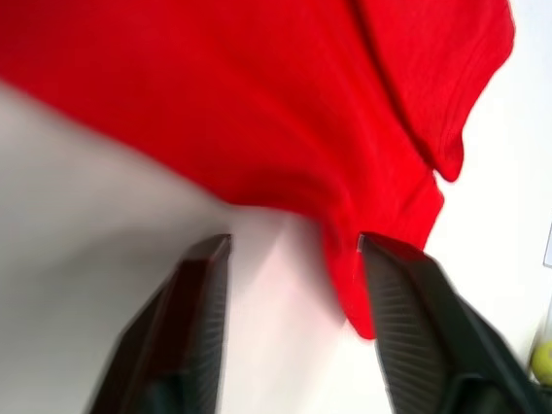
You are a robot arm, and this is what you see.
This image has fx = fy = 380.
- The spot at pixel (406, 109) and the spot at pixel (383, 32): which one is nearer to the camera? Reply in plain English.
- the spot at pixel (383, 32)
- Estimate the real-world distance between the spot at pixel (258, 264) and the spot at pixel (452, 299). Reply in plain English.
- The distance is about 5.2 cm.
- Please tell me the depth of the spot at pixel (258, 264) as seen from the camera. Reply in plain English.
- Its depth is about 10.4 cm.
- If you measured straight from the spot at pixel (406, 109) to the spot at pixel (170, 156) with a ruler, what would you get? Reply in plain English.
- Looks like 9.4 cm.
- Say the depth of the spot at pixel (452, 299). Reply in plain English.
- It's 6.7 cm away.
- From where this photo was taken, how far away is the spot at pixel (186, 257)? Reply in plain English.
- It's 7.4 cm away.
